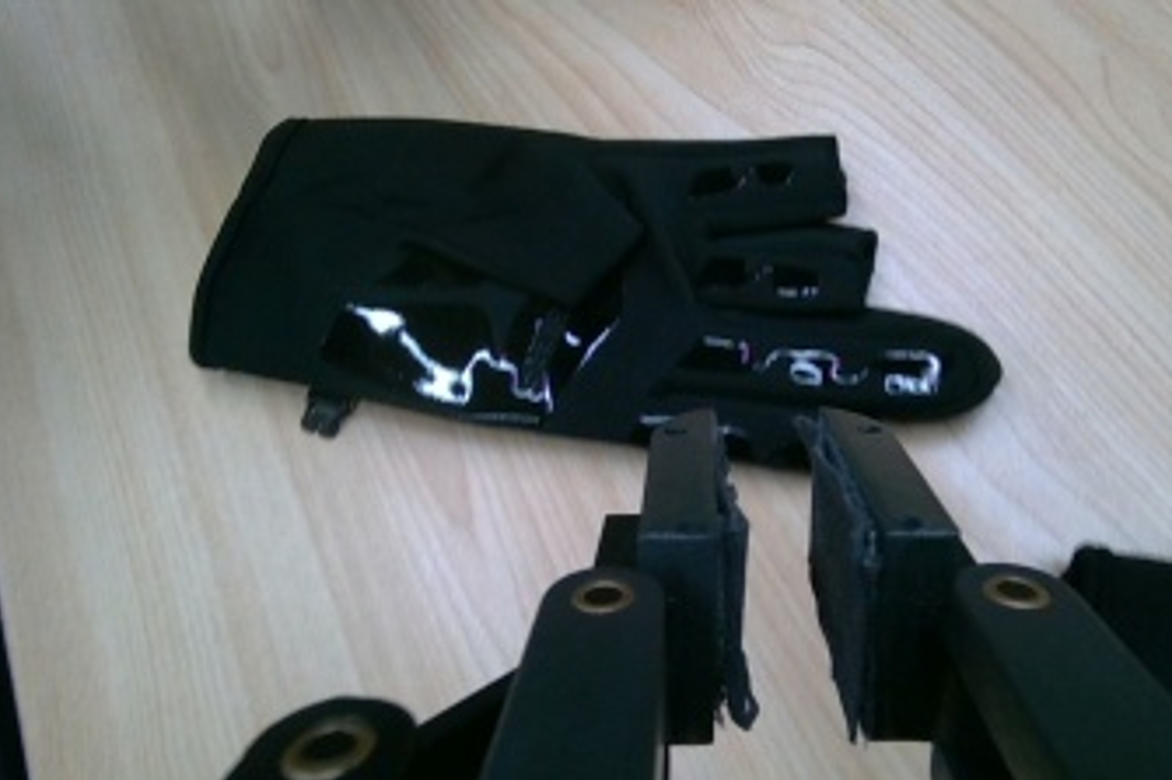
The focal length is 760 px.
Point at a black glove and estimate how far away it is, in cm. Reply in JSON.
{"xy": [561, 285], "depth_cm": 20.8}
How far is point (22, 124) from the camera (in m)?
0.272
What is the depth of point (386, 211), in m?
0.227
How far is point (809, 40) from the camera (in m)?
0.251
